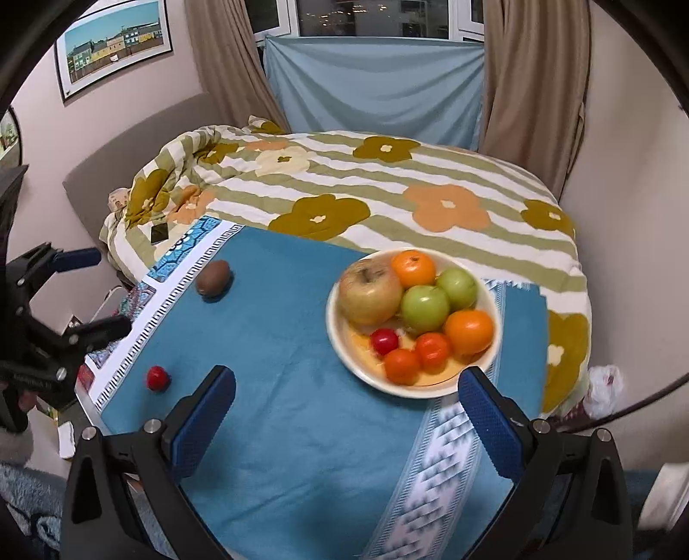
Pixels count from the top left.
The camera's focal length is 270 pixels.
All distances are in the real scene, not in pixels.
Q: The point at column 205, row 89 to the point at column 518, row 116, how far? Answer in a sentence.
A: The 3D distance between the point at column 205, row 89 and the point at column 518, row 116 comes to 187.4 cm.
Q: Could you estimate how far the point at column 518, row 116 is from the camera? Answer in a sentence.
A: The point at column 518, row 116 has a depth from the camera of 83.6 cm.
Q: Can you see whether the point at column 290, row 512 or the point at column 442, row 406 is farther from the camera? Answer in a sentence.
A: Depth comparison of the point at column 290, row 512 and the point at column 442, row 406: the farther is the point at column 442, row 406.
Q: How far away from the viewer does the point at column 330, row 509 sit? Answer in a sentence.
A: The distance from the camera to the point at column 330, row 509 comes out to 19.2 cm.
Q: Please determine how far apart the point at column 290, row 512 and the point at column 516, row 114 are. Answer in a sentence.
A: Between the point at column 290, row 512 and the point at column 516, row 114, the distance is 151.0 cm.
